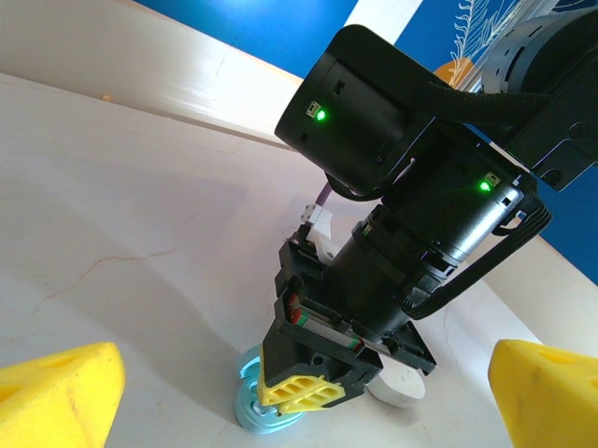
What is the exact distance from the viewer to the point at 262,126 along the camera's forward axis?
2.259ft

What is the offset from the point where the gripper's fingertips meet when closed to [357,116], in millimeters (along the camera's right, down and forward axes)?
(25, -84, 76)

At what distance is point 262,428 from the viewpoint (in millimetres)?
252

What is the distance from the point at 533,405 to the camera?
0.078 metres

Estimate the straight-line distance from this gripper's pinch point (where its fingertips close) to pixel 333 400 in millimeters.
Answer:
157

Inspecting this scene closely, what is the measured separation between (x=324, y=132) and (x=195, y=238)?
9.93 inches

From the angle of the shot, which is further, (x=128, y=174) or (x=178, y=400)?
(x=128, y=174)

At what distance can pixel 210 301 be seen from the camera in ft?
1.094

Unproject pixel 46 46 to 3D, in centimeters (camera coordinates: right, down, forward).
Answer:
(-31.6, -22.1, 45.3)

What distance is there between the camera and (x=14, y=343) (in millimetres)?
225

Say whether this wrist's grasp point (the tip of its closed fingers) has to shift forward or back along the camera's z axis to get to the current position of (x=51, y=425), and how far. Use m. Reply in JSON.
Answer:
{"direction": "back", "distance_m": 0.024}

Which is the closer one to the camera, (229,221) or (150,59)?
(229,221)

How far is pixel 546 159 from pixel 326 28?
55.7 centimetres

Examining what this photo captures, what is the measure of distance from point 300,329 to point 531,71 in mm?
153

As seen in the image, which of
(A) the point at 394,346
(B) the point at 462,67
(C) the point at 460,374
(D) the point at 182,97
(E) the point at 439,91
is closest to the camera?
(E) the point at 439,91

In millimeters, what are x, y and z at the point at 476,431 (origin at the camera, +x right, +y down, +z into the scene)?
(189, 222, 386)

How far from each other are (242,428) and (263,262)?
0.611 feet

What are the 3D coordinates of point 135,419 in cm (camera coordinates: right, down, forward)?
(-10.3, 12.3, 22.8)

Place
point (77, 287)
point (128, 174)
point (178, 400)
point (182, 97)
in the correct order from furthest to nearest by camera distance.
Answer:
point (182, 97)
point (128, 174)
point (77, 287)
point (178, 400)

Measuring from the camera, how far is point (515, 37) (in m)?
0.171

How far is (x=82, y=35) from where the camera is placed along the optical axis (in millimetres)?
463

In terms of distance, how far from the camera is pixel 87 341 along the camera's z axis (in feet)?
0.816

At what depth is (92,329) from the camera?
0.846 feet

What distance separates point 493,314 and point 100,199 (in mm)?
637

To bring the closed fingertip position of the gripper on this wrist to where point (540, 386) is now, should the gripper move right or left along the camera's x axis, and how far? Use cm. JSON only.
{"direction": "right", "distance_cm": 4.8}

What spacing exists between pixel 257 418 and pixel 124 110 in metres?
0.445
